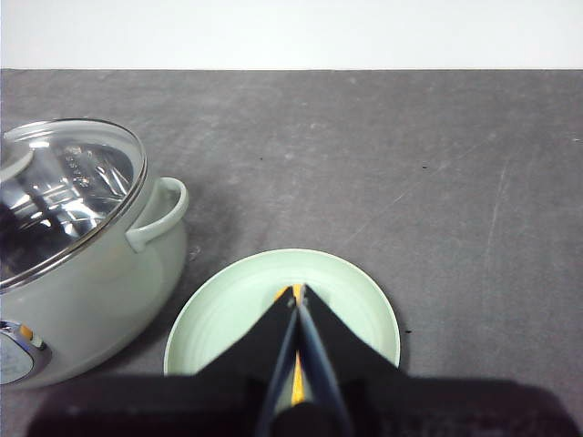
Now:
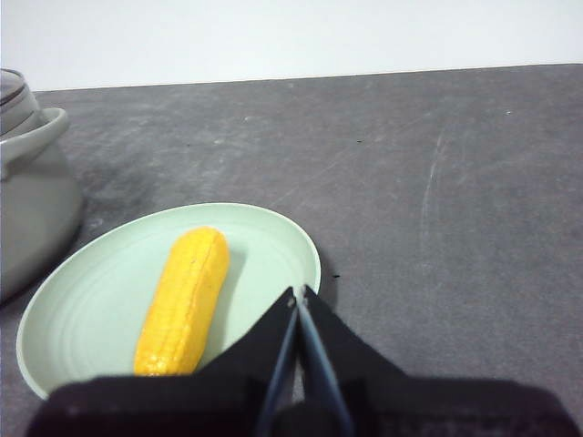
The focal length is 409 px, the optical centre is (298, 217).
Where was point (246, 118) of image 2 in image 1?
[312, 126]
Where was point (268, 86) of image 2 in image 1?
[329, 81]
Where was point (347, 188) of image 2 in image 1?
[414, 229]
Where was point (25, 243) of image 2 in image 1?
[155, 292]
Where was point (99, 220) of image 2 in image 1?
[197, 248]
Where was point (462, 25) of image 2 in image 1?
[536, 26]
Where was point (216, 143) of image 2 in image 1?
[287, 158]
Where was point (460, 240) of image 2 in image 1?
[518, 302]
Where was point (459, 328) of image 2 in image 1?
hidden
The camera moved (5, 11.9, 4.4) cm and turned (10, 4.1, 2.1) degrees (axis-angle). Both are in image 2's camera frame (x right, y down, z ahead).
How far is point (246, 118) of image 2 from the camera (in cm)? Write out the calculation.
Match in image 1: (312, 126)
Lens distortion: small
Without the rotation = (312, 126) rotated by (-10, -4.1, -2.1) degrees = (281, 199)
Parallax in y = 199 - 118 = 81 px
Pixels from centre = 199 - 217 = -18 px
Depth = (focal length * move down - pixels from centre * move ahead) / parallax = (409 * 11.9 - (-18) * 4.4) / 81 = (4867.1 - (-79.2)) / 81 = 4946.3 / 81 = 61.1 cm
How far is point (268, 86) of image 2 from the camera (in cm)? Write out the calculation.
Match in image 1: (329, 81)
Lens distortion: small
Without the rotation = (329, 81) rotated by (-10, -4.1, -2.1) degrees = (295, 156)
Parallax in y = 156 - 86 = 70 px
Pixels from centre = 156 - 217 = -61 px
Depth = (focal length * move down - pixels from centre * move ahead) / parallax = (409 * 11.9 - (-61) * 4.4) / 70 = (4867.1 - (-268.4)) / 70 = 5135.5 / 70 = 73.4 cm
